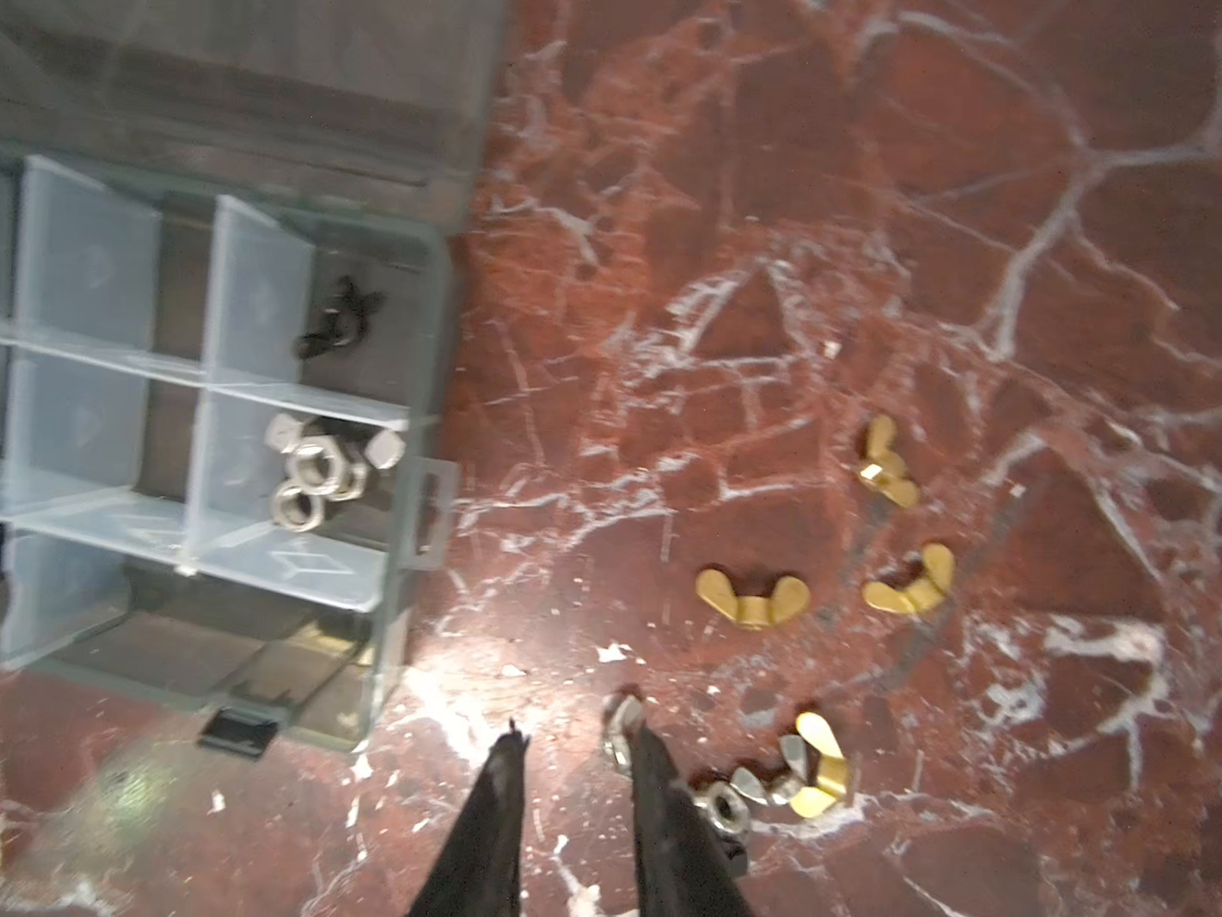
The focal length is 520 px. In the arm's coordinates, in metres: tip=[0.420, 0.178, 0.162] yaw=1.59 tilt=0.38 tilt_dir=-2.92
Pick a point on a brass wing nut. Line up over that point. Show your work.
Brass wing nut: at (756, 613)
Where the gripper would land: (593, 542)
Gap right in the image ≈ 0.073 m
Gap up in the image ≈ -0.024 m
Image right, in the arm's axes = (cos(yaw), sin(yaw)) = (cos(1.59), sin(1.59)) = (-0.019, 1.000)
Image up, in the arm's axes = (-sin(yaw), cos(yaw)) = (-1.000, -0.019)
Move = gap right × image right + gap up × image up = 0.073 × (-0.019, 1.000) + (-0.024) × (-1.000, -0.019) = (0.023, 0.073) m
New position = tip + move = (0.420, 0.178) + (0.023, 0.073) = (0.443, 0.251) m
Distance to move = √(0.023² + 0.073²) = 0.077 m
Lined up before the move (within 0.02 m)? 0.077 ≥ 0.02, so no
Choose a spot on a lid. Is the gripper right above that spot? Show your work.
Lid: at (318, 100)
Where the gripper would land: (593, 542)
Gap right in the image ≈ -0.120 m
Gap up in the image ≈ 0.187 m
Image right, in the arm's axes = (cos(yaw), sin(yaw)) = (cos(1.59), sin(1.59)) = (-0.019, 1.000)
Image up, in the arm's axes = (-sin(yaw), cos(yaw)) = (-1.000, -0.019)
Move = gap right × image right + gap up × image up = -0.120 × (-0.019, 1.000) + 0.187 × (-1.000, -0.019) = (-0.185, -0.124) m
New position = tip + move = (0.420, 0.178) + (-0.185, -0.124) = (0.235, 0.054) m
Distance to move = √((-0.185)² + (-0.124)²) = 0.223 m
Lined up (within 0.02 m)? 0.223 ≥ 0.02, so no
